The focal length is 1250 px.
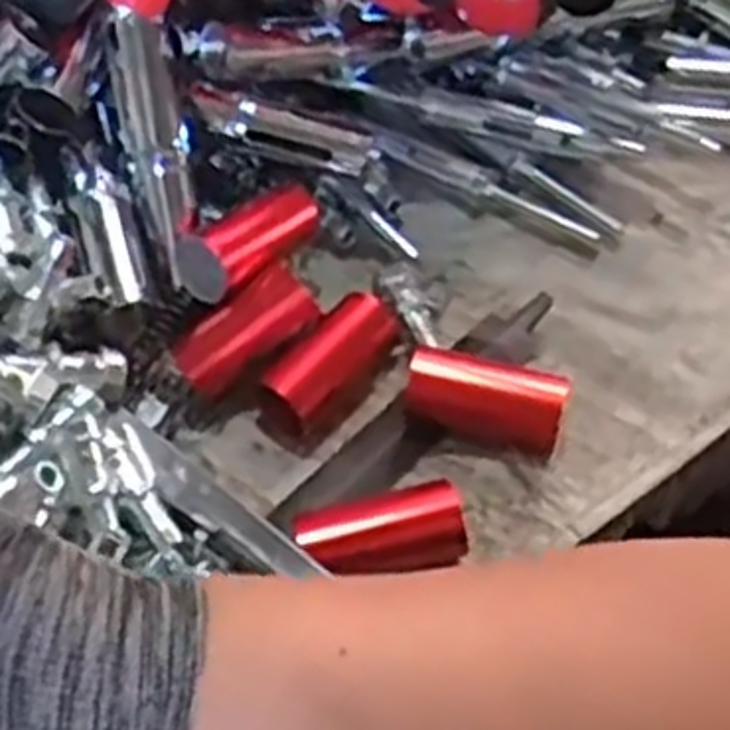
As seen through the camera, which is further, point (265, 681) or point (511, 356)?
point (511, 356)

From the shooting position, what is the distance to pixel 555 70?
0.58 meters

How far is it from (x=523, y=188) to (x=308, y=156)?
106 mm

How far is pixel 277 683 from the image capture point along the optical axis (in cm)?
33.3

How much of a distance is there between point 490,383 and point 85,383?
0.514 ft

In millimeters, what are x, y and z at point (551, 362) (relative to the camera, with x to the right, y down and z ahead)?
(78, -1, 531)

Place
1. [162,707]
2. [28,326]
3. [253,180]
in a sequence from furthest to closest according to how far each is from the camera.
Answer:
[253,180] > [28,326] > [162,707]

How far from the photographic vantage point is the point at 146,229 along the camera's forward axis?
1.769ft

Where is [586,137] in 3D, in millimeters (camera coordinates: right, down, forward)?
(100, -103, 569)

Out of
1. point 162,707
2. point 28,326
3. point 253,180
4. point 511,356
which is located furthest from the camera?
point 253,180

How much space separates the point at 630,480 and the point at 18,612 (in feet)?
0.84

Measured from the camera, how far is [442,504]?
17.97 inches

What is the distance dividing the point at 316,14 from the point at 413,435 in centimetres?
20.4

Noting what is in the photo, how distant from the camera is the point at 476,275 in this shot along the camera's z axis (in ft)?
1.86

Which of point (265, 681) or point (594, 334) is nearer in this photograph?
point (265, 681)

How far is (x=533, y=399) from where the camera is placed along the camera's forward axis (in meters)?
0.49

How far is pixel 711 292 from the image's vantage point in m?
0.55

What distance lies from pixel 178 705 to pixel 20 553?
5.7cm

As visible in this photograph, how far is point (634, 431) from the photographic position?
1.675 feet

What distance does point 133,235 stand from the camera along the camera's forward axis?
0.53 m

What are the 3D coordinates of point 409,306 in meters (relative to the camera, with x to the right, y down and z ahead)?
(0.019, -0.025, 0.533)

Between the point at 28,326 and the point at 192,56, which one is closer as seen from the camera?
the point at 28,326

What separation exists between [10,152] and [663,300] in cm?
28.7
